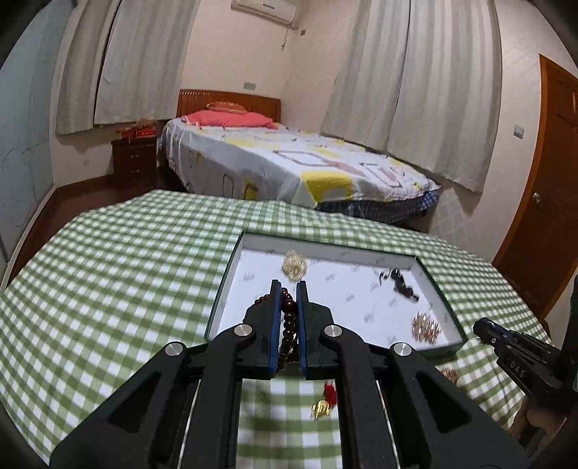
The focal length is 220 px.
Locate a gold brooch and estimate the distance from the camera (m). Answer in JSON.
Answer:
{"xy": [426, 324], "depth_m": 0.252}

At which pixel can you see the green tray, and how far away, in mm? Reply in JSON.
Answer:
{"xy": [224, 284], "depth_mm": 258}

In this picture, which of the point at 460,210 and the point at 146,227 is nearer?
the point at 146,227

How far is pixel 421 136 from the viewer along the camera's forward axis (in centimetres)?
141.3

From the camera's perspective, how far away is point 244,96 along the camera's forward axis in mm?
2300

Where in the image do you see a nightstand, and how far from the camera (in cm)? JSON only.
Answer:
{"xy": [135, 158], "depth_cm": 158.8}

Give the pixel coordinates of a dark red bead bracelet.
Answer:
[288,324]

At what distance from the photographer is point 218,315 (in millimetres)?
231

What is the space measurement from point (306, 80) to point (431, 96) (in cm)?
158.8

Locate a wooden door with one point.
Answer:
(542, 216)

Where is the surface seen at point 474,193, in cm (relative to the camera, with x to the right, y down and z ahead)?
(140.9, -30.5, 124.4)

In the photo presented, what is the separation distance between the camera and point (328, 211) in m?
0.699

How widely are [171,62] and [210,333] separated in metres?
2.489

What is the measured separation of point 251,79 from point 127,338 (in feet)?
9.676

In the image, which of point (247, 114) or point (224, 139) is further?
point (247, 114)

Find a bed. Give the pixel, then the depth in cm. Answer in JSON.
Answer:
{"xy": [289, 162], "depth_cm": 71.7}

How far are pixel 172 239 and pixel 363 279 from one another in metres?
0.341

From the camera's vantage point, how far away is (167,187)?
1812 millimetres

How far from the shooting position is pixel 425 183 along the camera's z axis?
4.317 ft

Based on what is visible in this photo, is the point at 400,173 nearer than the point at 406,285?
No

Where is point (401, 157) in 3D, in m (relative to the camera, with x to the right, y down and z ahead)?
(0.932, -0.635, 1.616)

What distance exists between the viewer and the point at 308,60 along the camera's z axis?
2147 millimetres

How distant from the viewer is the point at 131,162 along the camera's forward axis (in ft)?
5.190
